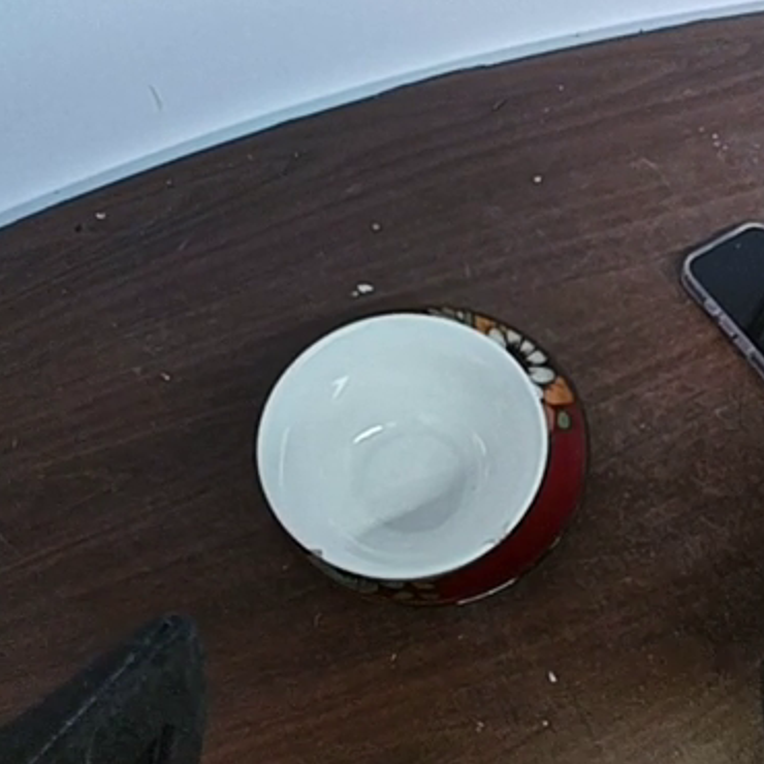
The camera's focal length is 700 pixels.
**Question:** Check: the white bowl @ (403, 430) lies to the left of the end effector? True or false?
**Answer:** true

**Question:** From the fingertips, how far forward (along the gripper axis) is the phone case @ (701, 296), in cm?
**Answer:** 29.8 cm

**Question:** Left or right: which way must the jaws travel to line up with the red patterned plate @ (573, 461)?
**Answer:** right

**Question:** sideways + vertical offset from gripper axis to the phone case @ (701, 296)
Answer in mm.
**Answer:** right by 125 mm; down by 69 mm

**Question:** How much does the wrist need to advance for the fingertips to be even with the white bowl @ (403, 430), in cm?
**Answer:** 20.2 cm

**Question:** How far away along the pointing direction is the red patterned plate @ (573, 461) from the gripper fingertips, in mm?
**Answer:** 198 mm

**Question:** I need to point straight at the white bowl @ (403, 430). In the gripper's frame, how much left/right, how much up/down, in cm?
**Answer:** left by 3.8 cm; down by 9.6 cm

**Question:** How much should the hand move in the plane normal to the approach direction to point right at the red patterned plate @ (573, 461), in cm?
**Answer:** right by 4.1 cm; down by 11.1 cm

